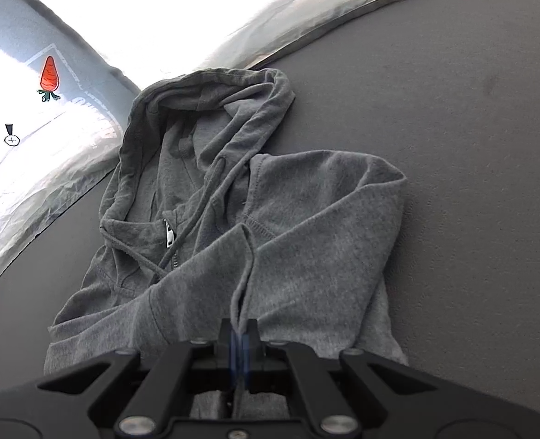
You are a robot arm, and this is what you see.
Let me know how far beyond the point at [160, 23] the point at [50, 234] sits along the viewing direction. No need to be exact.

181 mm

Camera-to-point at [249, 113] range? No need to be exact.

304 mm

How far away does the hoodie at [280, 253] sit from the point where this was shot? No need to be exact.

207 mm

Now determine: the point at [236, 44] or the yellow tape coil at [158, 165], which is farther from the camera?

I don't see the yellow tape coil anywhere in the frame.

